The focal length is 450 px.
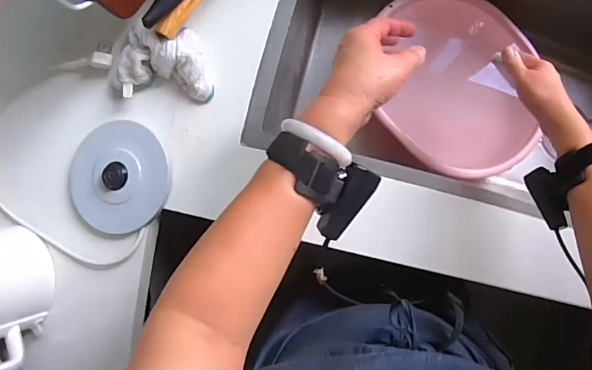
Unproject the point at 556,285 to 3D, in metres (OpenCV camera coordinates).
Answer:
(0.340, 0.123, 0.509)

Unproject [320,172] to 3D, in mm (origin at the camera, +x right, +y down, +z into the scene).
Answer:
(19, -9, 350)

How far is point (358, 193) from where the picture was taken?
1.290 ft

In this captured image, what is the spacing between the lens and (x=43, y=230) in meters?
0.574

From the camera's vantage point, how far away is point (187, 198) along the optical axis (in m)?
0.562

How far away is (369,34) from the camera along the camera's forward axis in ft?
1.263

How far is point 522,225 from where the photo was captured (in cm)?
51.7

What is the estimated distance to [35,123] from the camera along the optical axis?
1.912 feet

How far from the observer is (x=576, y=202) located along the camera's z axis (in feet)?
1.236

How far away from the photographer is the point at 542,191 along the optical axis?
1.397 ft

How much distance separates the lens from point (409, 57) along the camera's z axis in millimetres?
388

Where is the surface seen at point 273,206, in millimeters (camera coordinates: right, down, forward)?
(-17, 16, 343)
